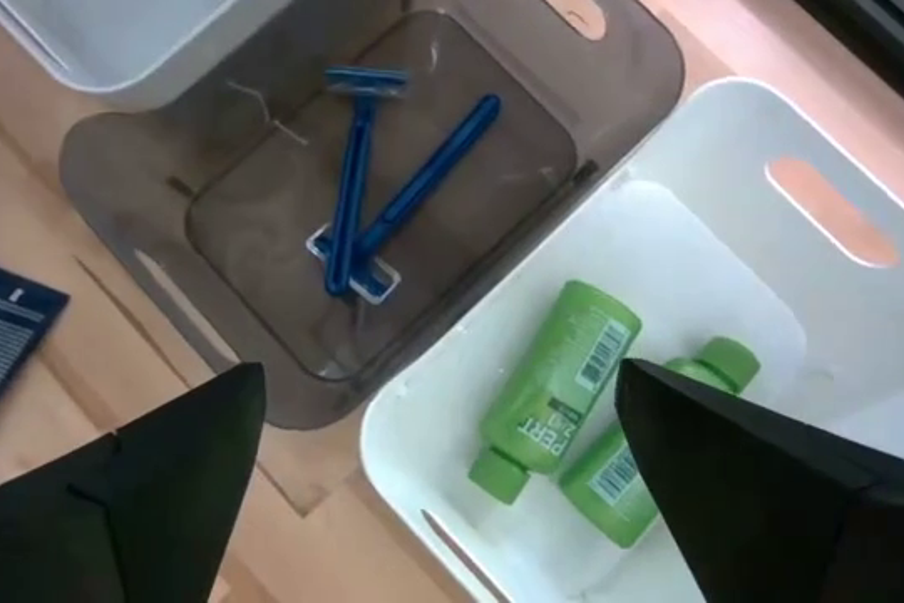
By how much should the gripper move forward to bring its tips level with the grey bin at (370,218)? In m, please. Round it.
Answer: Roughly 0.16 meters
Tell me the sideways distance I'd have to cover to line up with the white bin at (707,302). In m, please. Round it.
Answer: 0.13 meters to the right
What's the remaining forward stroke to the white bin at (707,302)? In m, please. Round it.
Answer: Roughly 0.14 meters
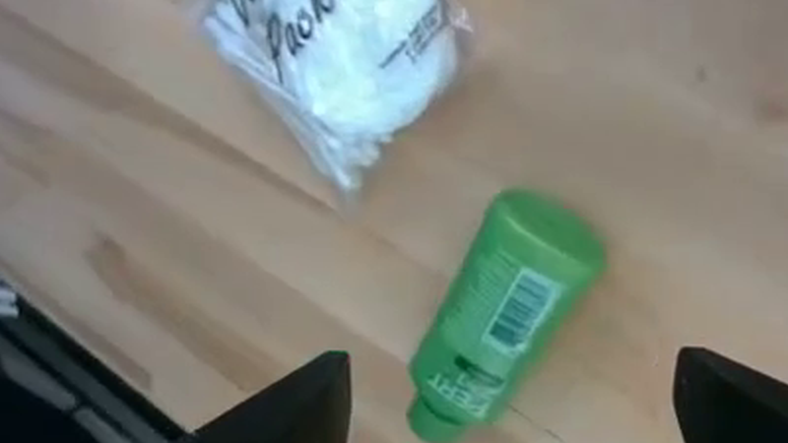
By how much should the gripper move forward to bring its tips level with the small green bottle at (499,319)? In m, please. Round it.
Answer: Roughly 0.08 meters
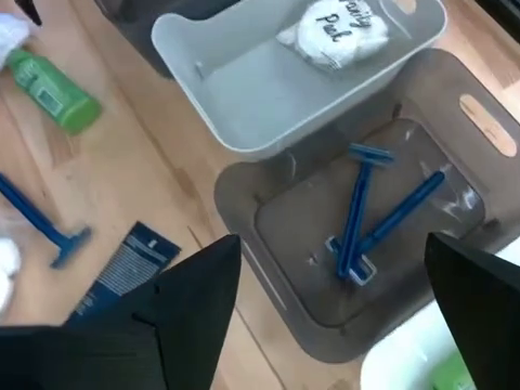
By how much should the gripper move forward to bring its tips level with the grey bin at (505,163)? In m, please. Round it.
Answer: Roughly 0.15 meters
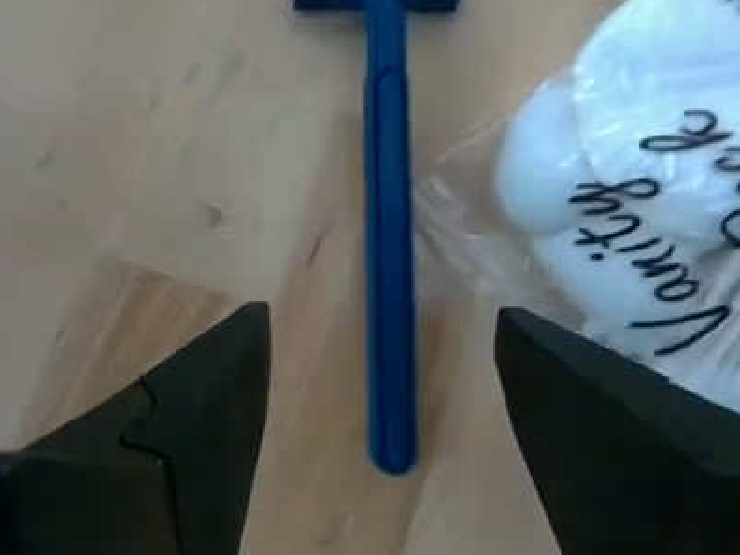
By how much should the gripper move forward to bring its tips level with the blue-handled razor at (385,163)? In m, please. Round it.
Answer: Roughly 0.03 meters
